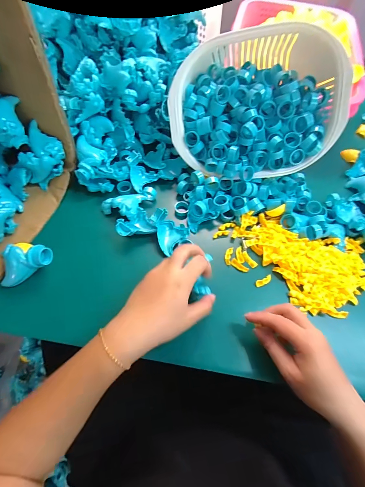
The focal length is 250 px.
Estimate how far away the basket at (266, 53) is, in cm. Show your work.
Edges: (166, 99), (349, 99)
Physical size ~ 31.1 cm
Size in pixels = 349 - 166 = 183 px
Depth = focal length * physical size / size in pixels = 250 * 31.1 / 183 = 42.5 cm
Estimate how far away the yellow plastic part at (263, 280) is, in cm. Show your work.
Edges: (255, 285), (271, 278)
Physical size ~ 2.8 cm
Size in pixels = sqrt((271 - 255)**2 + (285 - 278)**2) = 17 px
Depth = focal length * physical size / size in pixels = 250 * 2.8 / 17 = 41.2 cm
